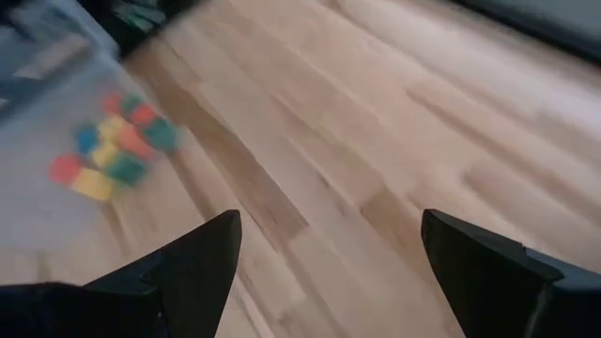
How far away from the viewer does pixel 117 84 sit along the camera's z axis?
1.628 ft

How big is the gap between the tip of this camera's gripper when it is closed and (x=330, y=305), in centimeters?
19.2

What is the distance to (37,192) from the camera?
1.408 ft

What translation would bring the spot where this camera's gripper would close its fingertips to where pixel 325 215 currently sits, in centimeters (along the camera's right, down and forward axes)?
(0.8, 2.8, 20.0)

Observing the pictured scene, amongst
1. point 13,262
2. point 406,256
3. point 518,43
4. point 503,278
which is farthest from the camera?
point 13,262

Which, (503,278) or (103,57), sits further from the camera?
(103,57)

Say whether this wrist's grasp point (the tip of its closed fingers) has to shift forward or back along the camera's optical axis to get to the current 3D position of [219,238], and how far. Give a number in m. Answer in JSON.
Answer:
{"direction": "back", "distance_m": 0.024}

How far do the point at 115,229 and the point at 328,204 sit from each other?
261 mm

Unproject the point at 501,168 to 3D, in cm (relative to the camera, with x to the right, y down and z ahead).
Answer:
(18.4, -0.1, 28.7)

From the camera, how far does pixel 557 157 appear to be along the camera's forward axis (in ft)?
0.92

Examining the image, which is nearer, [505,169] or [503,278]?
[503,278]

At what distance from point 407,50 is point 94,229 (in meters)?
0.45

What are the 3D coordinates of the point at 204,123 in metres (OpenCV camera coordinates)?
(-0.138, -0.062, 0.409)

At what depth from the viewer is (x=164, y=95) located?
45.6 cm

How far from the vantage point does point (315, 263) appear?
29.1 centimetres

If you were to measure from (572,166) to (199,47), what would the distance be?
1.649 ft

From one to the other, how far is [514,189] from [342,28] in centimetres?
29.6

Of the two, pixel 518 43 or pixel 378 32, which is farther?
pixel 378 32

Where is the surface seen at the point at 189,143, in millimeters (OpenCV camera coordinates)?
(-154, -34, 400)

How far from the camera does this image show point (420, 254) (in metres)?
0.27

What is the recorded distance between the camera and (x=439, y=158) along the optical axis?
307mm

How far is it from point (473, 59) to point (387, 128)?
131mm

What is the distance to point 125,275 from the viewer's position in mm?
62

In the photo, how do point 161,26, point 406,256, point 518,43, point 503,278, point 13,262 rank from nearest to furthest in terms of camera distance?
1. point 503,278
2. point 406,256
3. point 518,43
4. point 13,262
5. point 161,26

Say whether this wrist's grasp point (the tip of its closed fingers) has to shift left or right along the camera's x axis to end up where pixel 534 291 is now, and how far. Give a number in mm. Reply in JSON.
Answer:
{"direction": "right", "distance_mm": 35}

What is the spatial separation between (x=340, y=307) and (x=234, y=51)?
38.4 cm

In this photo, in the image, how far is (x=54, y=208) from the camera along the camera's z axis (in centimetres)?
40.7
